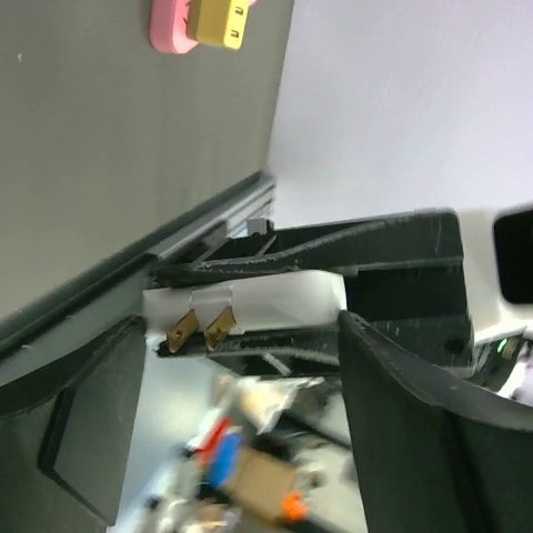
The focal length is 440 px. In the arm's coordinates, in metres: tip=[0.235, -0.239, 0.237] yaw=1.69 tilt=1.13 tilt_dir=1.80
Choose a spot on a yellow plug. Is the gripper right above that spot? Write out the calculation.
Yellow plug: pixel (217, 21)
Going straight down, the gripper lands at: (239, 323)
Error right in the picture ≈ 0.277 m (as if seen from straight overhead; perspective puts the point's pixel left of the landing spot)
Error up in the picture ≈ 0.013 m
Picture right, in the arm's axes = (cos(yaw), sin(yaw)) = (cos(1.69), sin(1.69)) = (-0.119, 0.993)
Picture up, in the arm's axes = (-sin(yaw), cos(yaw)) = (-0.993, -0.119)
Move = error right · picture right + error up · picture up = 0.277 · (-0.119, 0.993) + 0.013 · (-0.993, -0.119) = (-0.046, 0.274) m
Target = tip + move = (0.235, -0.239) + (-0.046, 0.274) = (0.189, 0.035) m
Distance to move = √((-0.046)² + 0.274²) = 0.278 m
Lined up (within 0.02 m)? 0.278 ≥ 0.02, so no
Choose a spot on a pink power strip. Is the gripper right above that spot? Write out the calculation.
Pink power strip: pixel (162, 39)
Going straight down, the gripper lands at: (239, 323)
Error right in the picture ≈ 0.262 m (as if seen from straight overhead; perspective puts the point's pixel left of the landing spot)
Error up in the picture ≈ -0.002 m
Picture right, in the arm's axes = (cos(yaw), sin(yaw)) = (cos(1.69), sin(1.69)) = (-0.119, 0.993)
Picture up, in the arm's axes = (-sin(yaw), cos(yaw)) = (-0.993, -0.119)
Move = error right · picture right + error up · picture up = 0.262 · (-0.119, 0.993) + (-0.002) · (-0.993, -0.119) = (-0.029, 0.260) m
Target = tip + move = (0.235, -0.239) + (-0.029, 0.260) = (0.206, 0.021) m
Distance to move = √((-0.029)² + 0.260²) = 0.262 m
Lined up (within 0.02 m)? 0.262 ≥ 0.02, so no
